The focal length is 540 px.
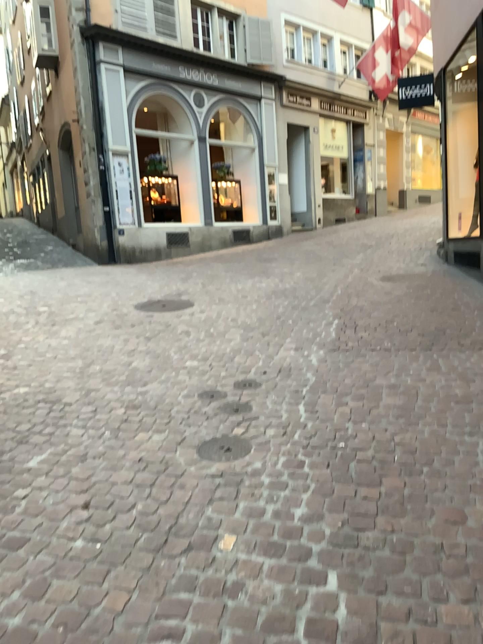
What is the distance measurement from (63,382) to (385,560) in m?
2.70

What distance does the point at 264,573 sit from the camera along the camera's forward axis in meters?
1.85

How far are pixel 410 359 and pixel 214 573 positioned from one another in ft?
8.31

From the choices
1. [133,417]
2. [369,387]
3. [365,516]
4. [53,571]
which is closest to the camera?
[53,571]

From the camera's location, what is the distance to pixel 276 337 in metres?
4.85

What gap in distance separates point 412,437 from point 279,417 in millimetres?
765

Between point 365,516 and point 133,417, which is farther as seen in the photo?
point 133,417

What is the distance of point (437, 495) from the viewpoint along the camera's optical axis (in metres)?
2.23

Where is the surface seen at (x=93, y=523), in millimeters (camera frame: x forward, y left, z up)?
(2197, 602, -852)

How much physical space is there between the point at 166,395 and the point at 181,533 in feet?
5.05

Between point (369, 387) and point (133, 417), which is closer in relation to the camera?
point (133, 417)

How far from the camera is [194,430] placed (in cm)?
304

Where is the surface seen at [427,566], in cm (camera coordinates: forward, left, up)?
(184, -64, -86)

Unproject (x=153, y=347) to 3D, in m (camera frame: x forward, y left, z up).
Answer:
(4.66, 0.75, -0.28)

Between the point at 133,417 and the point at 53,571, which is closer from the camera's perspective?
the point at 53,571

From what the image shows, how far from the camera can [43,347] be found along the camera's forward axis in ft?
15.6

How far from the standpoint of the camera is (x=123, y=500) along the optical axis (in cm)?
236

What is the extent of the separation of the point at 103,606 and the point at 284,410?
170cm

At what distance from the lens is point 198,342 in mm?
4801

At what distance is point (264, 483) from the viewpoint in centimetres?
243

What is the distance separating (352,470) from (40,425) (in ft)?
6.01

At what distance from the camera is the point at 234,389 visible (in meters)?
3.63

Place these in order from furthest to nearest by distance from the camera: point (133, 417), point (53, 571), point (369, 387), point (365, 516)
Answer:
point (369, 387), point (133, 417), point (365, 516), point (53, 571)
